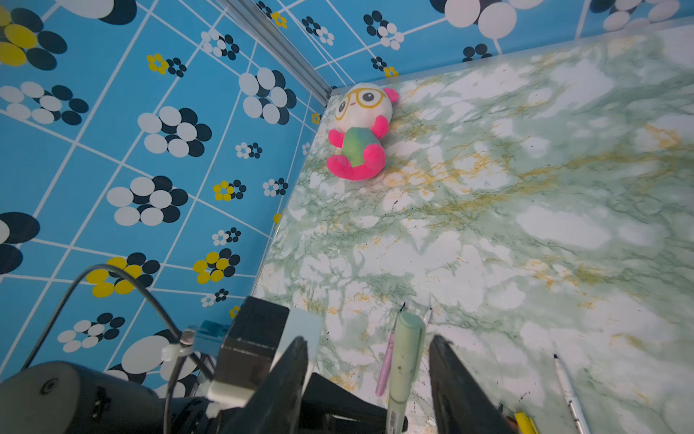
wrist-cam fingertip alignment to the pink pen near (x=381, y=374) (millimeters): right 23, down 256
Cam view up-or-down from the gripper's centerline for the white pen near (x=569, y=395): down
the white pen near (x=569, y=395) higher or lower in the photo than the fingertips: lower
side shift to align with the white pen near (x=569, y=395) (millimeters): right 193
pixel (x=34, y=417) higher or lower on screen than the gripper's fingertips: lower
